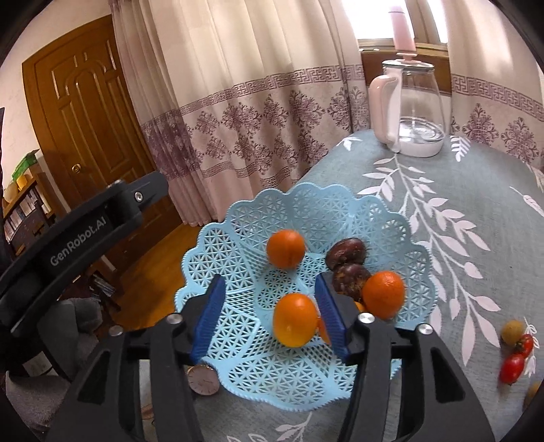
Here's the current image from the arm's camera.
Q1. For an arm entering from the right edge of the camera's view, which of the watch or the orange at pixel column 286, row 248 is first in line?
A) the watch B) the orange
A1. B

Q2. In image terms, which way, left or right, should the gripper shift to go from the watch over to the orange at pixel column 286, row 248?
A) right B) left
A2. A

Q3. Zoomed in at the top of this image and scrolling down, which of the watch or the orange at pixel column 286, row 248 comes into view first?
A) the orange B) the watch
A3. A

